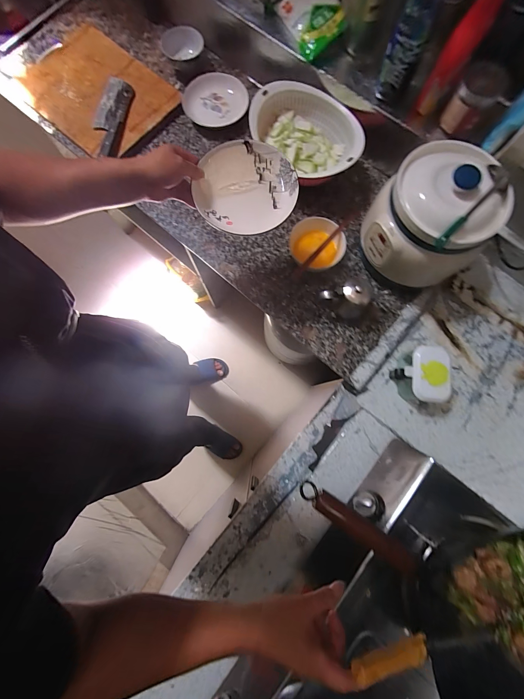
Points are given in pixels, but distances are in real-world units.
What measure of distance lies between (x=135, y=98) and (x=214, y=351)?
990 millimetres

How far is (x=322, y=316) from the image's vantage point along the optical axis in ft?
2.257

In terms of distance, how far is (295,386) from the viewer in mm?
1373

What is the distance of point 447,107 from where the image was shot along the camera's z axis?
1.892 feet

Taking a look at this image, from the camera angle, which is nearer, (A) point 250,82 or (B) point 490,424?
(B) point 490,424

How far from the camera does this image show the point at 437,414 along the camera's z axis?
2.174 ft

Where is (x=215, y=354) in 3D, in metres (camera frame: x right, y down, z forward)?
(-0.237, 0.027, 1.473)

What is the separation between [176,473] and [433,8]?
158.6cm

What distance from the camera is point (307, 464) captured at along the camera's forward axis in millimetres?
641

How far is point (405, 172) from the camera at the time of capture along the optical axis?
56.2 cm

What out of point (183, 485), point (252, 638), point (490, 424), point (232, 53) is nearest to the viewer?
point (252, 638)

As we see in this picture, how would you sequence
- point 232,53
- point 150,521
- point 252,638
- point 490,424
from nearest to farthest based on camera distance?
point 252,638 → point 490,424 → point 232,53 → point 150,521

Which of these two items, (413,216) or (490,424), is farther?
(490,424)

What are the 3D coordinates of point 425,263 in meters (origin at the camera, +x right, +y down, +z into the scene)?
(0.333, -0.176, 0.586)

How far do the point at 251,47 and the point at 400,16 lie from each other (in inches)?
15.44

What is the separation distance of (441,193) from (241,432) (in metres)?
1.133

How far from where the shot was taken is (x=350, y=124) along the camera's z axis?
68.0cm

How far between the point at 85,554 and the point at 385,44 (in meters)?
1.444

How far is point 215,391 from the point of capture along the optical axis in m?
1.386

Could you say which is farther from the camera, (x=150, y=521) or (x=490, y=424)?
(x=150, y=521)

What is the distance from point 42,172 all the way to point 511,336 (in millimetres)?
964

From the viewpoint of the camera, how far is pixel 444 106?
58.7cm

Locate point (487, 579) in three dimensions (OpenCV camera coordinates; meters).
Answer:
(0.339, 0.346, 0.436)
